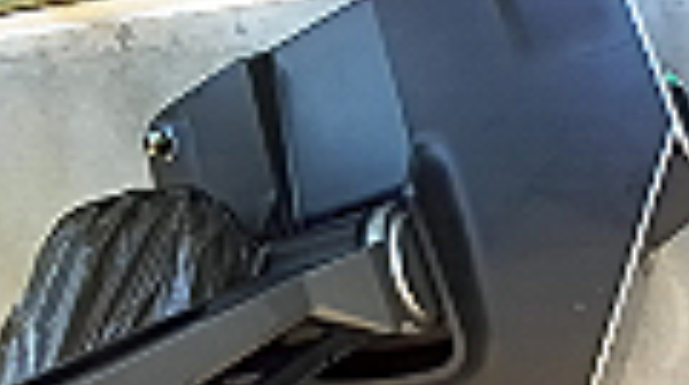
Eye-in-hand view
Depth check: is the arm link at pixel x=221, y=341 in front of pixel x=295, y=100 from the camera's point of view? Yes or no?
yes
